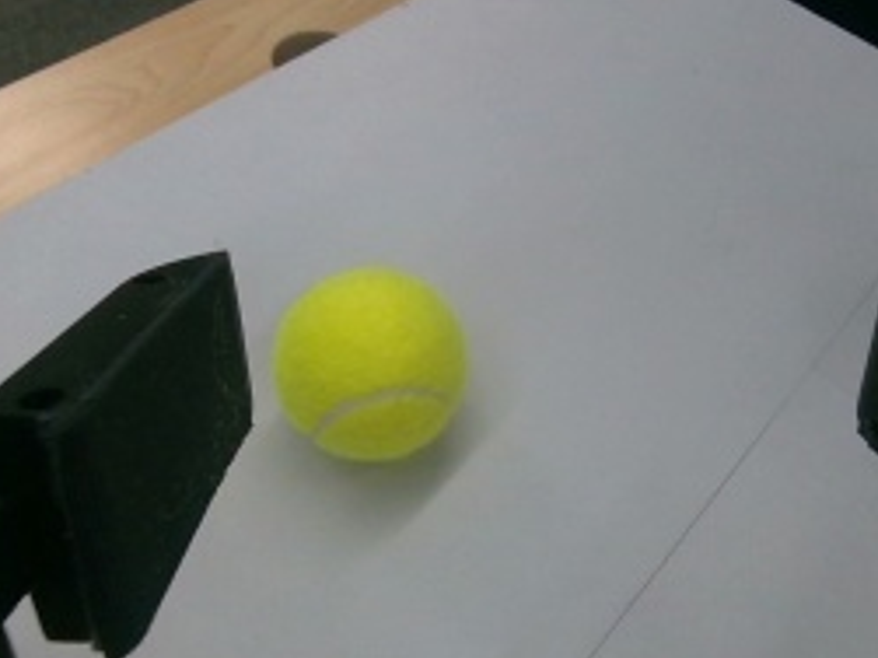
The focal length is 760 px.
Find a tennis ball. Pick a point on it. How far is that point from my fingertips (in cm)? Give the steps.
Where the fingertips would meet: pixel (540, 327), depth: about 10.8 cm
Tennis ball: pixel (369, 341), depth: about 23.6 cm
Forward = object depth - fingertip depth = 23.6 - 10.8 = 12.8 cm
Right of the fingertips: about -4.7 cm
Down from the fingertips: about -0.1 cm
Distance = sqrt(forward^2 + right^2 + down^2) = sqrt(12.8^2 + (-4.7)^2 + (-0.1)^2) = 13.6 cm
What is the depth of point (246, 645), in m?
0.24
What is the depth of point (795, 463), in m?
0.30
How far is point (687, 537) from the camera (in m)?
0.28
